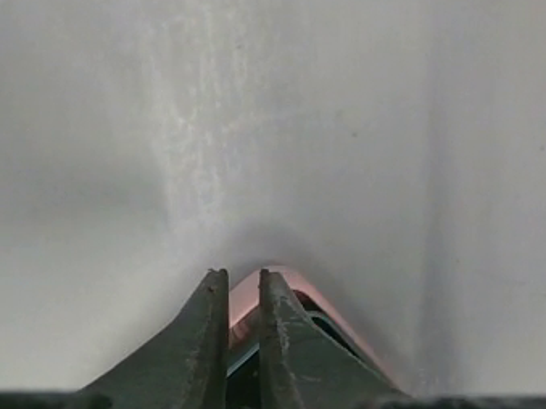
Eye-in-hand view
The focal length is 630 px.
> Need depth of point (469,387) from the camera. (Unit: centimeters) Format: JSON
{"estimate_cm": 26.1}
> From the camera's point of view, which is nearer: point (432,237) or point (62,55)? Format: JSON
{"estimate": "point (62,55)"}
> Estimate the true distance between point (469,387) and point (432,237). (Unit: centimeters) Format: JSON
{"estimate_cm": 8.0}
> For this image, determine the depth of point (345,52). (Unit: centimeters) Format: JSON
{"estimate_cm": 18.0}
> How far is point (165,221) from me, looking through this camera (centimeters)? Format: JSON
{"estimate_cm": 17.3}
